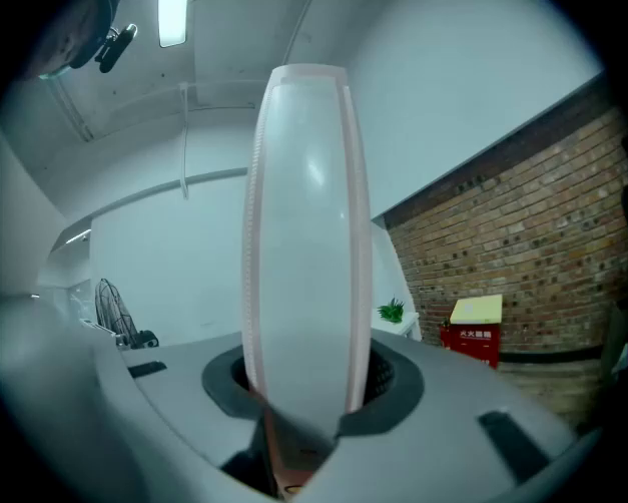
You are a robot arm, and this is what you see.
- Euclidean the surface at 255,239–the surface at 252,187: 1 inch
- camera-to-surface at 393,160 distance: 35 inches
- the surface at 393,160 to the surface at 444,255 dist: 30 inches
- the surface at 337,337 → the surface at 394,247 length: 57 inches
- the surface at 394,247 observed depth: 51 inches
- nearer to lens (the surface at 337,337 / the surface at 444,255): The surface at 337,337
